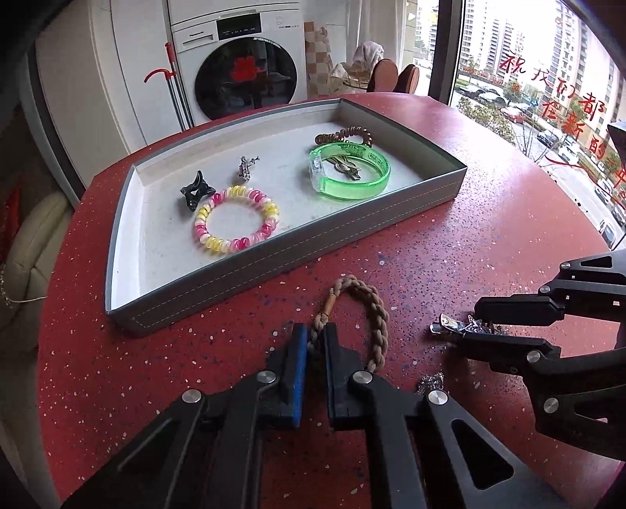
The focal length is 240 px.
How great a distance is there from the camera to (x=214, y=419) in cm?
6.3

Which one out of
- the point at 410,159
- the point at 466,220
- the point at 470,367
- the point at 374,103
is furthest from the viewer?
the point at 374,103

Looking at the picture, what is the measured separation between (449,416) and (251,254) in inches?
4.51

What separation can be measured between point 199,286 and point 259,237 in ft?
0.184

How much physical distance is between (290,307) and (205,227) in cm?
9.3

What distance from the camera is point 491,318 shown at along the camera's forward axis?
120 millimetres

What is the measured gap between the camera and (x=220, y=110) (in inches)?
36.19

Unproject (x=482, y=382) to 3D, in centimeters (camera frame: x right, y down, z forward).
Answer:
(10.0, 6.8, 10.7)

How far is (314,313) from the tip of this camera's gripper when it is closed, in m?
0.012

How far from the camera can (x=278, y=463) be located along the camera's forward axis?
9.0 cm

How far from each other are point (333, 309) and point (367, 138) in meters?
0.194

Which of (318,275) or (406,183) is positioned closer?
(318,275)

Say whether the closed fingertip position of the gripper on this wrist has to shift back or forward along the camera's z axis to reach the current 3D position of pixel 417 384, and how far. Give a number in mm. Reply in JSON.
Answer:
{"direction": "back", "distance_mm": 19}

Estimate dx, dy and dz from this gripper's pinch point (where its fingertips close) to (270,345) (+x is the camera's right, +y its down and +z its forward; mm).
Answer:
(-25, 8, -2)

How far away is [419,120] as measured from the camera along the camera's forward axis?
1.061 ft

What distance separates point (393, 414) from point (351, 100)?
1.574 feet

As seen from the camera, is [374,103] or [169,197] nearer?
[169,197]

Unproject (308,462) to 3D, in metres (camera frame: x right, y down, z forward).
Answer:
(-0.004, 0.096, 0.091)

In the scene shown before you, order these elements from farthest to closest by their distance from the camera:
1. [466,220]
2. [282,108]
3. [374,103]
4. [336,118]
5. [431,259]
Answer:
[374,103] > [336,118] > [282,108] > [466,220] > [431,259]

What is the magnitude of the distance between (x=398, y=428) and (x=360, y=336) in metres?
0.076

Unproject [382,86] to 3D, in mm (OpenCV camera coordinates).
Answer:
(260, -705, 720)

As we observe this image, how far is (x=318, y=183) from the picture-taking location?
18.9cm

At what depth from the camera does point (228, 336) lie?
0.131 meters

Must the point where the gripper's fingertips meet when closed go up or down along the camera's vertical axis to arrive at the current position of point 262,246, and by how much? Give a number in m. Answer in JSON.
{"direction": "up", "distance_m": 0.046}

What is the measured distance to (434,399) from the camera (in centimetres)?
6.4

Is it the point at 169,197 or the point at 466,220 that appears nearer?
the point at 466,220

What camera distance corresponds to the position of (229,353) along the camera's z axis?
125mm
